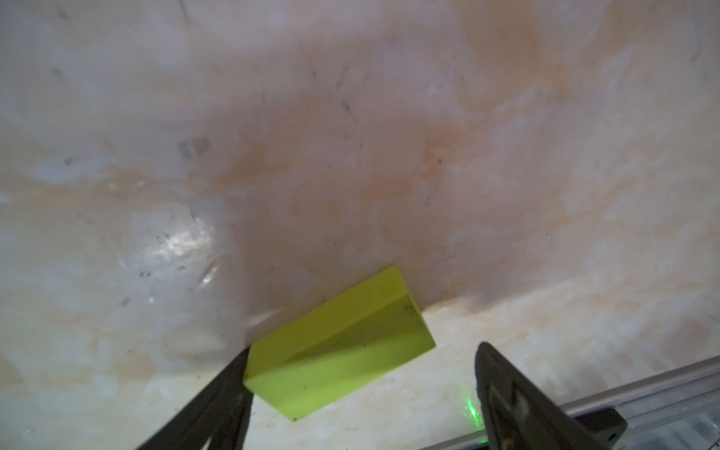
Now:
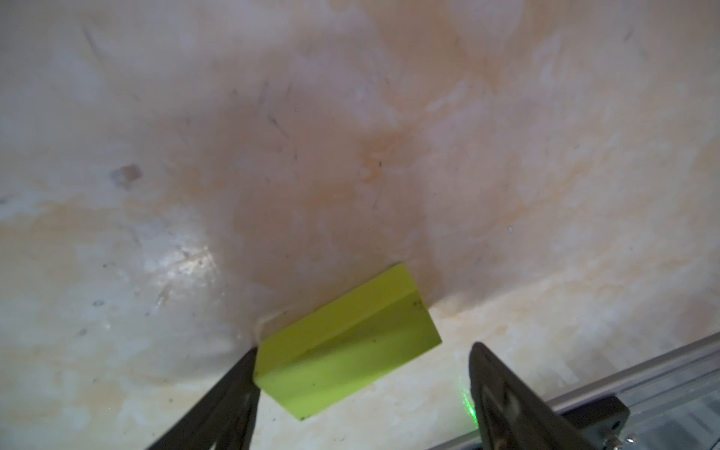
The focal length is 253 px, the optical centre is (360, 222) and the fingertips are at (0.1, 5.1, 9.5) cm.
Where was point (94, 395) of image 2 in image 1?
[126, 365]
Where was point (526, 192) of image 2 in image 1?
[570, 203]
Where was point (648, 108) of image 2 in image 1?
[698, 131]
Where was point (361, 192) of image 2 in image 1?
[417, 187]
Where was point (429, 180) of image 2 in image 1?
[482, 182]
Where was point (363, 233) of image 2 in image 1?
[410, 228]
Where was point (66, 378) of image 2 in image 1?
[102, 347]
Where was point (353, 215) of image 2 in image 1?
[405, 209]
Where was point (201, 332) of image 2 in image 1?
[240, 311]
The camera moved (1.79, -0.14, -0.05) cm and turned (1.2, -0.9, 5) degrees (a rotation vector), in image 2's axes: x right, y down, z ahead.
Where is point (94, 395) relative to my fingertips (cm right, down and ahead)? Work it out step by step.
Match in image 1: (126, 365)
Lens distortion: small
Corrected for the turn = (126, 365) rotated by (-1.2, 0.9, -5) degrees = (144, 390)
Shift in x = 144 - 94 = 50 px
Pixels from centre = 144 - 360 = -216 px
Depth = (focal length * move right - pixels from centre * move ahead) / shift = (253 * 1.79 - (-216) * (-0.05)) / 50 = (452.87 - 10.8) / 50 = 442.07 / 50 = 8.8 cm
Right of the camera: about -9.4 cm
Down from the camera: about 5.7 cm
Offset = (right, down, depth) - fingertips = (-9.4, 5.7, 8.8) - (0.1, 5.1, 9.5) = (-9.5, 0.6, -0.7) cm
Is that point where the fingertips would close? no
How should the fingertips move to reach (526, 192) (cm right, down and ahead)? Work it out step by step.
Match in image 1: (570, 203)
Lens distortion: small
Corrected for the turn = (570, 203) rotated by (-1.2, 0.9, -5) degrees = (574, 190)
Shift in x = 574 - 526 = 48 px
Pixels from centre = 574 - 360 = 214 px
Depth = (focal length * move right - pixels from centre * move ahead) / shift = (253 * 1.79 - 214 * (-0.05)) / 48 = (452.87 - (-10.7)) / 48 = 463.57 / 48 = 9.7 cm
Right of the camera: about 6.3 cm
Down from the camera: about -1.0 cm
Offset = (right, down, depth) - fingertips = (6.3, -1.0, 9.7) - (0.1, 5.1, 9.5) = (6.2, -6.1, 0.2) cm
Is that point where the fingertips would close? no
